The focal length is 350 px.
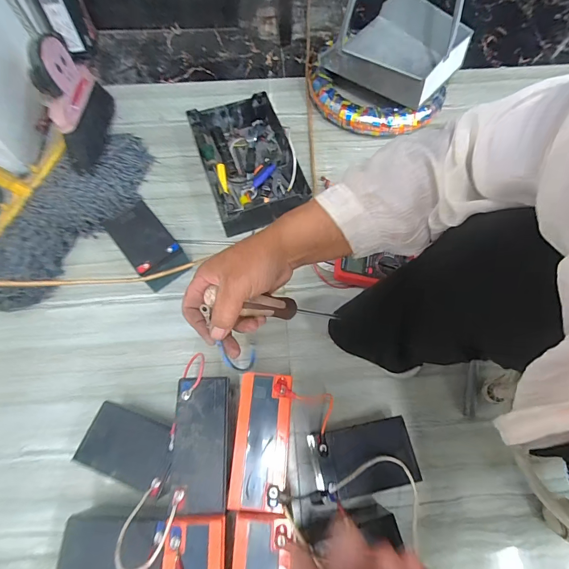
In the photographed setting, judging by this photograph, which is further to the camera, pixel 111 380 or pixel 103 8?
pixel 103 8

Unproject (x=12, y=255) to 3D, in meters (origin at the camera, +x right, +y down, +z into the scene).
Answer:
(-0.597, -0.064, 0.769)

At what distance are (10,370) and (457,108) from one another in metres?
1.282

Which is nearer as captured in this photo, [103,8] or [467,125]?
[467,125]

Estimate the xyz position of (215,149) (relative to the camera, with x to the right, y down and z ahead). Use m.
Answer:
(-0.177, -0.348, 0.901)

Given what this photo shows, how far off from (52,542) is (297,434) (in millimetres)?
464

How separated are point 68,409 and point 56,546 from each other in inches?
8.93

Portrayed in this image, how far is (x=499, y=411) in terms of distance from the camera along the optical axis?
0.677 m

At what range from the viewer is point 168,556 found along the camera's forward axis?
46.4 cm

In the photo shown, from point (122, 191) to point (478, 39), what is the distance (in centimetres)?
116.4

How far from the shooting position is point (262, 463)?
0.505m

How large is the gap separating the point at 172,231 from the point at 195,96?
455 mm

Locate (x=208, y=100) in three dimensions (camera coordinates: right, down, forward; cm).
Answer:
(-21.8, -53.3, 101.3)

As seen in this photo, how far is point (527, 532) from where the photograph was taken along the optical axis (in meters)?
0.616

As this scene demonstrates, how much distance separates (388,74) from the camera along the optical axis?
87.5 cm

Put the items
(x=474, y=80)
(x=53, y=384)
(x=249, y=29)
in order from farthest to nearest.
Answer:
(x=249, y=29), (x=474, y=80), (x=53, y=384)

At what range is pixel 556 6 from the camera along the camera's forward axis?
1.142 meters

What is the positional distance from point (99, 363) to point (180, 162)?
21.17 inches

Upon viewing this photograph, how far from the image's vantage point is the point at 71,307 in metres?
0.769

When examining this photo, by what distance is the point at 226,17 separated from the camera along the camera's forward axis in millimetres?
1174

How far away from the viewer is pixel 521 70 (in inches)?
41.15

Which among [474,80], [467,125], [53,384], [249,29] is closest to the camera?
[467,125]

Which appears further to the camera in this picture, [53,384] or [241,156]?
[241,156]
